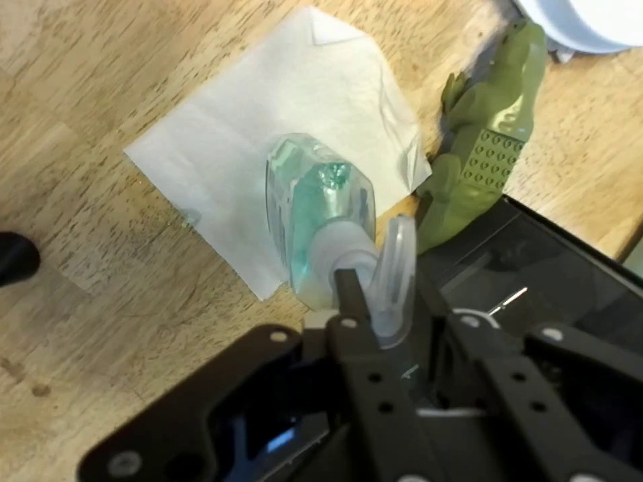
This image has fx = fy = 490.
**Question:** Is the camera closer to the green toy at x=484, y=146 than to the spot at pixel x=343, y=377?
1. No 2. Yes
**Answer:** 1

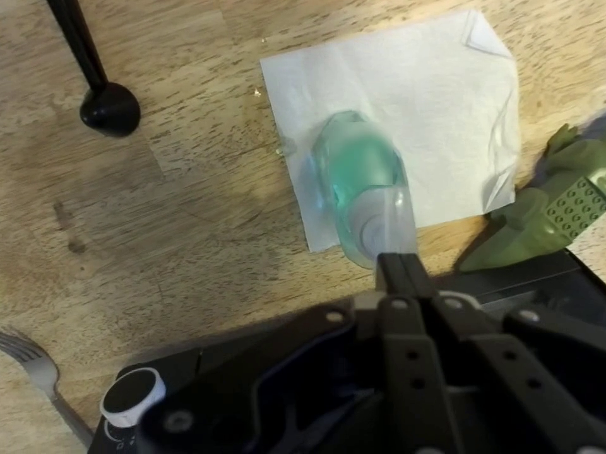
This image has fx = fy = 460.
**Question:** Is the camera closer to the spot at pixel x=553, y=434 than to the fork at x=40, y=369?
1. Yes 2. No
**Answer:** 1

